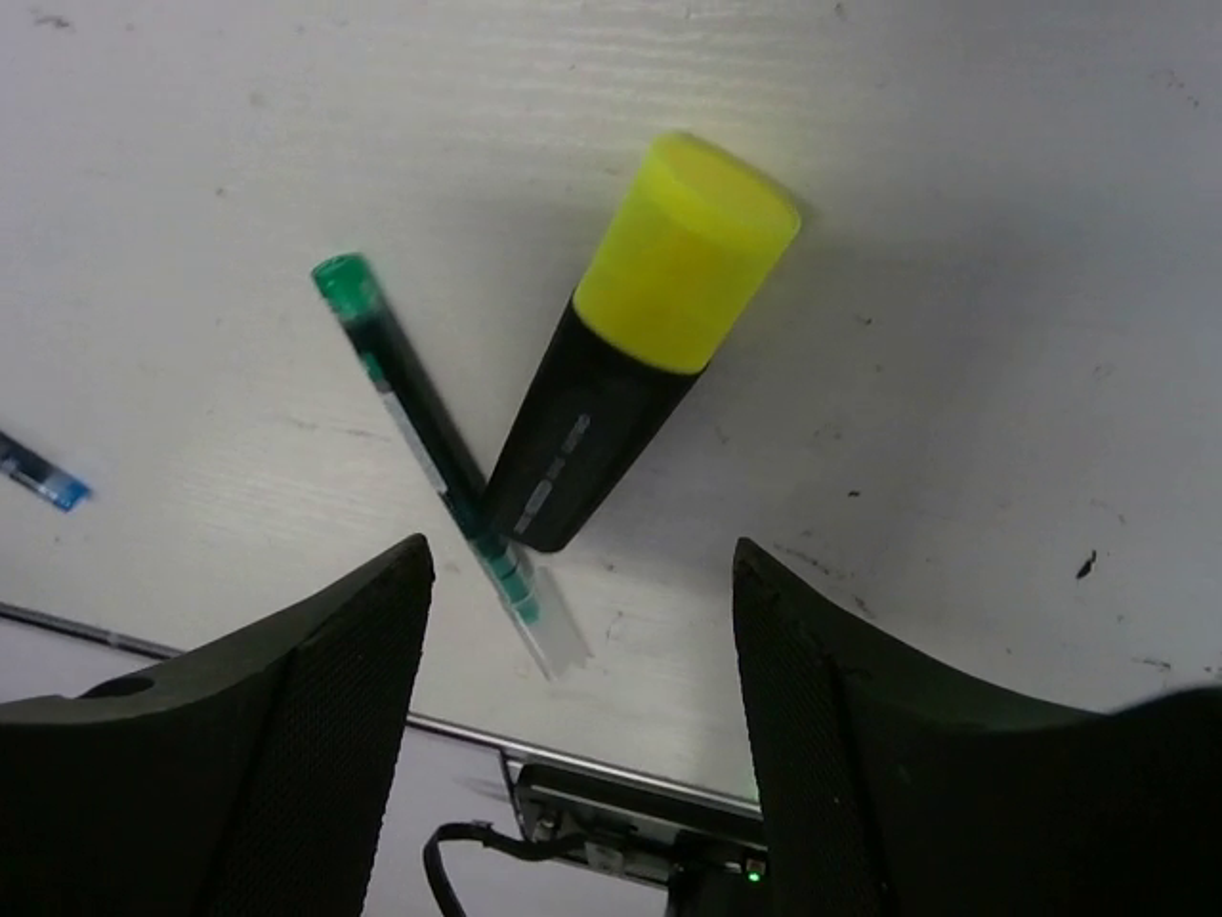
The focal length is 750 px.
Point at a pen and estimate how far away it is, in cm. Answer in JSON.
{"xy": [346, 281], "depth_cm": 15.0}
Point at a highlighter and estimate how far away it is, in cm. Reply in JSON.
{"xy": [701, 228], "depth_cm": 11.2}
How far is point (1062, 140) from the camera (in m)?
0.10
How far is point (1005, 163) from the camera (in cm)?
10.8
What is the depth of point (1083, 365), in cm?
12.7
